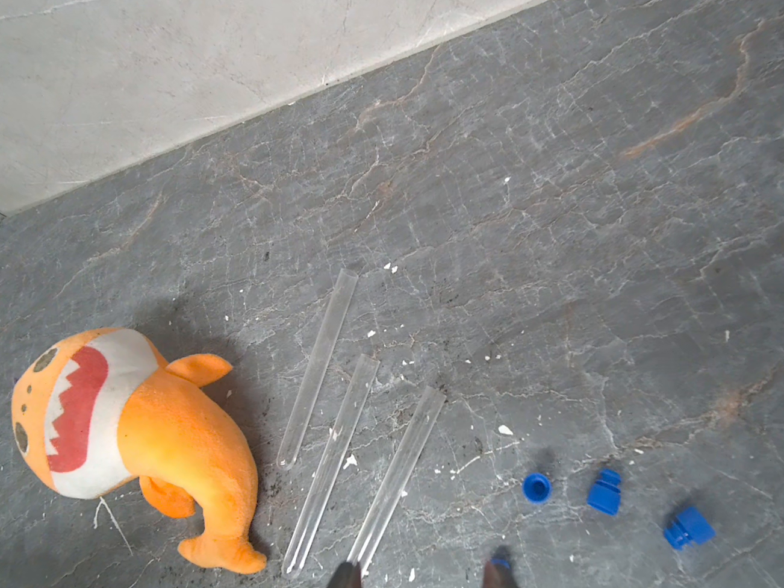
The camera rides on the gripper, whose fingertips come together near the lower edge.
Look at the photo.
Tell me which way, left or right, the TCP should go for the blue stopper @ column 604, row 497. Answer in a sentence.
The blue stopper @ column 604, row 497 is positioned to the gripper's right.
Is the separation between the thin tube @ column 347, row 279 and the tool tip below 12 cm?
no
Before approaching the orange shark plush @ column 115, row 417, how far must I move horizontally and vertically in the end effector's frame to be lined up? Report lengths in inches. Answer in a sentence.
To line the gripper up with the orange shark plush @ column 115, row 417 in its own frame, it should move 8.3 in to the left and 2.9 in down.
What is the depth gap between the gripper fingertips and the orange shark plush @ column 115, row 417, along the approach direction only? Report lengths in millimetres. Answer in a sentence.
In the gripper's forward direction, the gap from the tips to the orange shark plush @ column 115, row 417 measures 162 mm.
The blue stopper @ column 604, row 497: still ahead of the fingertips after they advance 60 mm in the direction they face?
yes
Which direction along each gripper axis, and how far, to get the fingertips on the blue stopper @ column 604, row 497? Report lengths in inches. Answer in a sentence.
In gripper coordinates, the offset from the fingertips to the blue stopper @ column 604, row 497 is 3.8 in to the right, 3.0 in down and 3.9 in forward.
